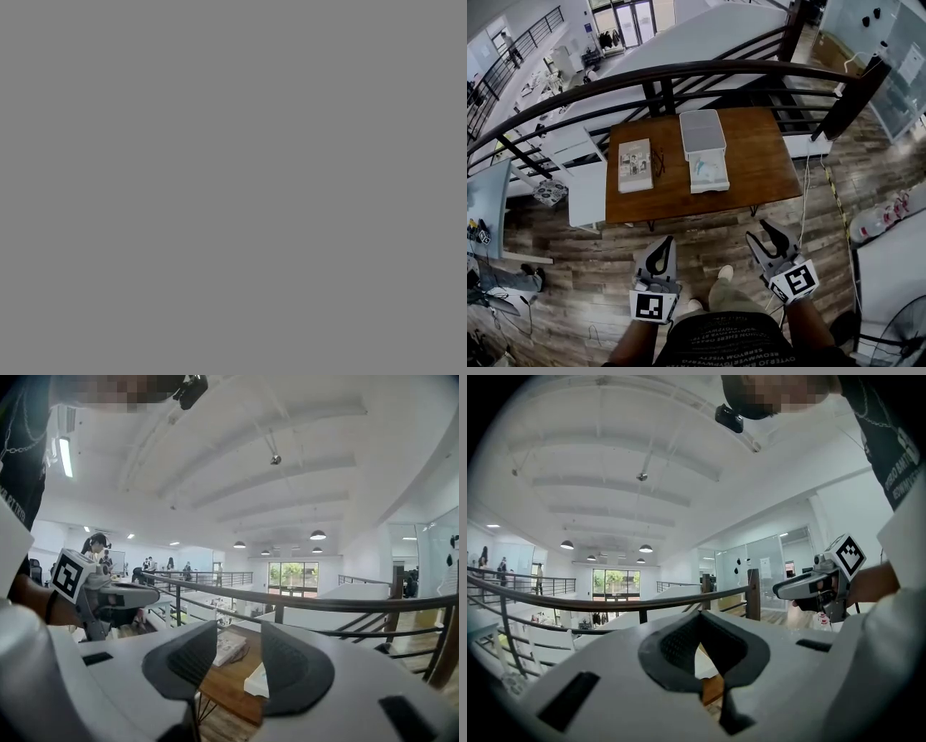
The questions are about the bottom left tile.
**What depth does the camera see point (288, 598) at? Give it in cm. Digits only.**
83

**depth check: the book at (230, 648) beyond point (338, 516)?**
no

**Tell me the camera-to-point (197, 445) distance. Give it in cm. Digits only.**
224

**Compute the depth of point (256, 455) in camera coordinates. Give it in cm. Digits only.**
254

